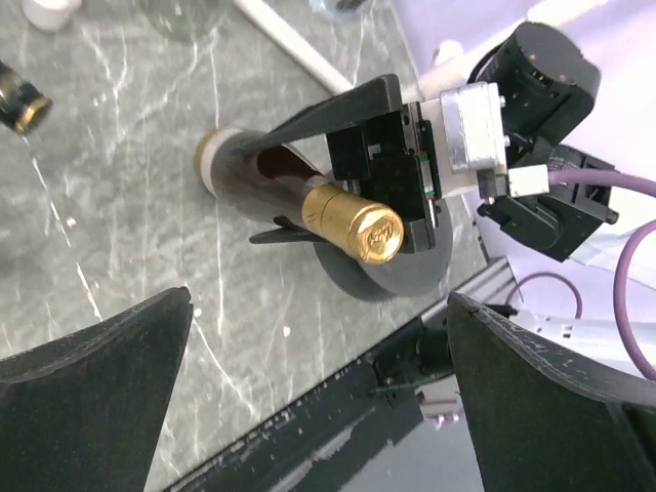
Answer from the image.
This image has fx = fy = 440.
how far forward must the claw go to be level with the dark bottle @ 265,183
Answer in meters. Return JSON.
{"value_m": 0.144}
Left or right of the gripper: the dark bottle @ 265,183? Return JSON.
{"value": "left"}
